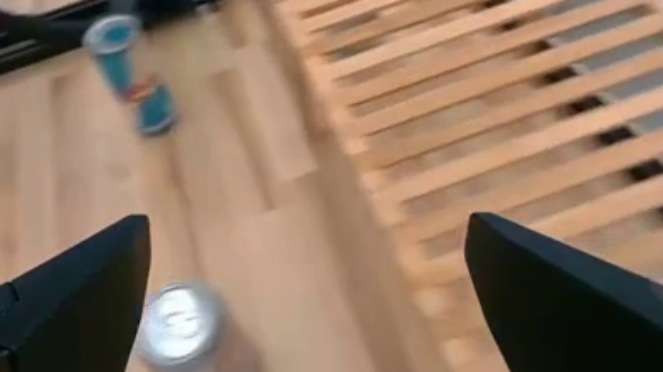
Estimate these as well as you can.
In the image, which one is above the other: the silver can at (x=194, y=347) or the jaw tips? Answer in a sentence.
In the image, the jaw tips are above the silver can at (x=194, y=347).
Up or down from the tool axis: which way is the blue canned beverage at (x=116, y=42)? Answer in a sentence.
In the gripper's frame, pointing straight at the blue canned beverage at (x=116, y=42) requires the gripper to move down.
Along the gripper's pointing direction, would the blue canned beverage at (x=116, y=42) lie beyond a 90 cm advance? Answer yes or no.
no
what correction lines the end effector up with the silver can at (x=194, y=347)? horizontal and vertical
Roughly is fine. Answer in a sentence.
Aiming the tool tip at the silver can at (x=194, y=347) without moving forward requires 5 cm left and 18 cm down.
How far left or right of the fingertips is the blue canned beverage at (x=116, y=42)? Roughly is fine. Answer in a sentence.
The TCP must translate sideways to align with the blue canned beverage at (x=116, y=42), by 15 cm left.
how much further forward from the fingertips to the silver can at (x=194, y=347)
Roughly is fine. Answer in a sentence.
The remaining forward travel before the fingers are even with the silver can at (x=194, y=347) is 17 cm.
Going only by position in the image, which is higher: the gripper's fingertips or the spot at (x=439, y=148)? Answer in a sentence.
In the image, the spot at (x=439, y=148) appears higher than the gripper's fingertips.
